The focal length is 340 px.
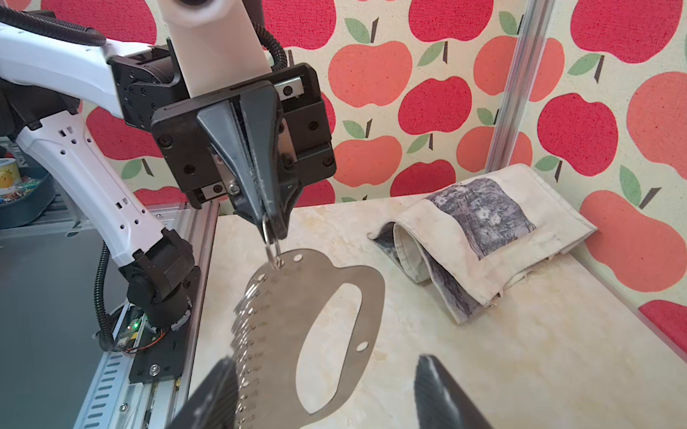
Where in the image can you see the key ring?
[244,377]

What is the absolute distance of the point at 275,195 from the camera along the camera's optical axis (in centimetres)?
14.4

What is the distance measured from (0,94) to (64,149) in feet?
0.243

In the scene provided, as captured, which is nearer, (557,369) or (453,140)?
(557,369)

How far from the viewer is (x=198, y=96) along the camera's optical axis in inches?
7.31

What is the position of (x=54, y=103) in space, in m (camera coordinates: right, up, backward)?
(-0.336, 0.121, -0.362)

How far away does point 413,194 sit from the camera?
93.5cm

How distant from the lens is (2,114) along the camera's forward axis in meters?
0.326

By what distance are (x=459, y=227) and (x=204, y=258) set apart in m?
0.488

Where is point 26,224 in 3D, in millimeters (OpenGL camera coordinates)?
(-719, -19, -722)

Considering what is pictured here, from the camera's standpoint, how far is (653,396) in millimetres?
498

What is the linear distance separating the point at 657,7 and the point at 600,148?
0.221m

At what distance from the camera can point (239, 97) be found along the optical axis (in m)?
0.176

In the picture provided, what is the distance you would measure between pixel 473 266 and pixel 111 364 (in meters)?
0.571

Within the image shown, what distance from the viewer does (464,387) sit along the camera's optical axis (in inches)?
19.38

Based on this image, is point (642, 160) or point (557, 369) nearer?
point (557, 369)

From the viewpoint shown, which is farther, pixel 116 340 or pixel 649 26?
pixel 649 26

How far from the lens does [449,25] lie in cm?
69.5
